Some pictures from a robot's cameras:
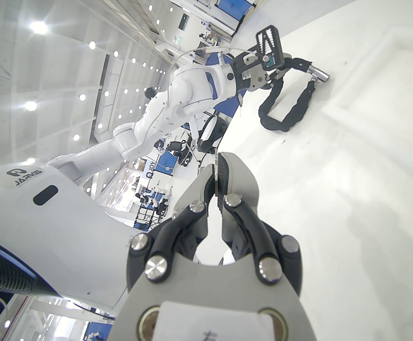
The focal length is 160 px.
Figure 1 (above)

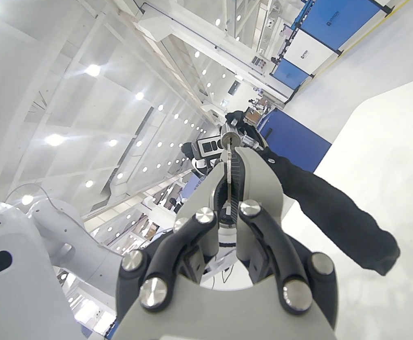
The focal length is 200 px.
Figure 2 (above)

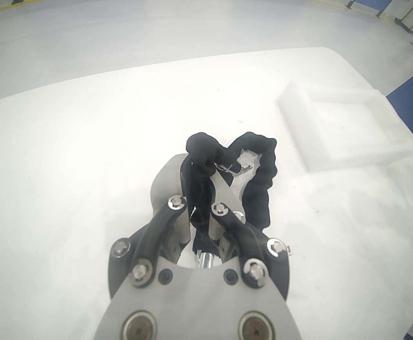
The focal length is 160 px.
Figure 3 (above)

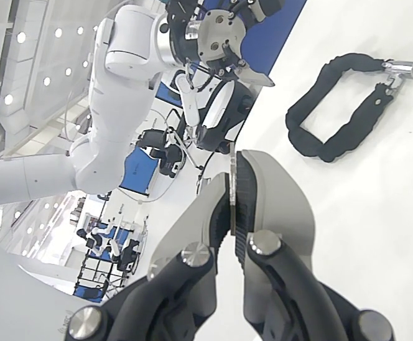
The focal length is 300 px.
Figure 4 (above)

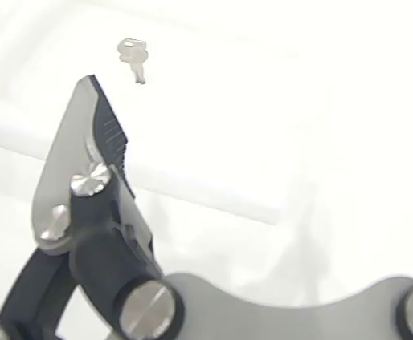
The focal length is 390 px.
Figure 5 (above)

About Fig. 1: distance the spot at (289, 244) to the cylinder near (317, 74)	40.8 cm
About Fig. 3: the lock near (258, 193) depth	20.2 cm
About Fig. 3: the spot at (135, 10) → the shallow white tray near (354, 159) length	239.0 cm
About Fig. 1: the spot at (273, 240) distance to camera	7.1 cm
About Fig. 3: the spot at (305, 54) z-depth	40.6 cm
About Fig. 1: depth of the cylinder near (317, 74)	33.3 cm
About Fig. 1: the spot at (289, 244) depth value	6.7 cm
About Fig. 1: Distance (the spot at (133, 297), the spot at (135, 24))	592.0 cm
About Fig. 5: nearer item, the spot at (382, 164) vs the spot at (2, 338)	the spot at (2, 338)
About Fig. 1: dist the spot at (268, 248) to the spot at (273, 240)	0.9 cm
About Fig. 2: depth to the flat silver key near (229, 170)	11.4 cm
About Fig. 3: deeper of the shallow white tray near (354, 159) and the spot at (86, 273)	the shallow white tray near (354, 159)
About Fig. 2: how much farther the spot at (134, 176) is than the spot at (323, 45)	241.8 cm
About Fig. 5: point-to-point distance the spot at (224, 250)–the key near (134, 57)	16.6 cm
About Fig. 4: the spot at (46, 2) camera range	485.9 cm
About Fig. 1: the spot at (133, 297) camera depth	4.9 cm
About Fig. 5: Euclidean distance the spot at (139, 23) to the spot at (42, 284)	31.8 cm
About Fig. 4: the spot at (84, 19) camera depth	600.6 cm
